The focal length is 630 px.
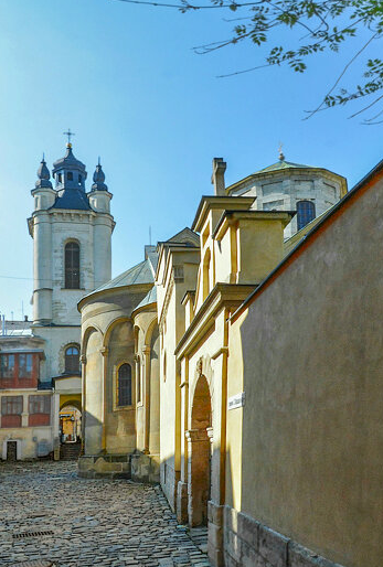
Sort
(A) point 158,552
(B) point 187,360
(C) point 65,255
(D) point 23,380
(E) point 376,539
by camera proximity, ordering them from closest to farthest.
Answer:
(E) point 376,539
(A) point 158,552
(B) point 187,360
(D) point 23,380
(C) point 65,255

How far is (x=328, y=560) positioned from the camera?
488 cm

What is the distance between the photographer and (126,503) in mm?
17298

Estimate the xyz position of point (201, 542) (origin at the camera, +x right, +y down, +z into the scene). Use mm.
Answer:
(169, 4442, 10713)

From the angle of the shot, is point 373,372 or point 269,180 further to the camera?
point 269,180

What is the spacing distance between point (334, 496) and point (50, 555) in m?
6.84

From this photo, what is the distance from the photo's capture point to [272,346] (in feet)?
22.6

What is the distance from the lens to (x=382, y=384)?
4144 millimetres

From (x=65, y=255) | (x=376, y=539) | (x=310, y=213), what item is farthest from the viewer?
(x=65, y=255)

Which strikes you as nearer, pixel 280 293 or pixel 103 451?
pixel 280 293

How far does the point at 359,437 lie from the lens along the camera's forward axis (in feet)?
14.7

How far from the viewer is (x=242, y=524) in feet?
25.4

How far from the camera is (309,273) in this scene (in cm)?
571

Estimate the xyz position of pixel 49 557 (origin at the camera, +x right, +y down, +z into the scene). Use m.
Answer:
(-2.28, 4.40, 9.90)

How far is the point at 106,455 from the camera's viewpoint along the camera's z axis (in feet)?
86.9

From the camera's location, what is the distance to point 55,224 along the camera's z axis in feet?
176

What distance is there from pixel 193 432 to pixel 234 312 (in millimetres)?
4213

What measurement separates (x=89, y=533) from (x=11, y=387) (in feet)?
107

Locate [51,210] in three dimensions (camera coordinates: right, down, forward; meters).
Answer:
(-11.97, -6.26, 53.35)

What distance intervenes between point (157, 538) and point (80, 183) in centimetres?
5155

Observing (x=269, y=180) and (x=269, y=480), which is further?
(x=269, y=180)

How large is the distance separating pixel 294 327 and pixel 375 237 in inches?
75.0

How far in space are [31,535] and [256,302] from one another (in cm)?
754
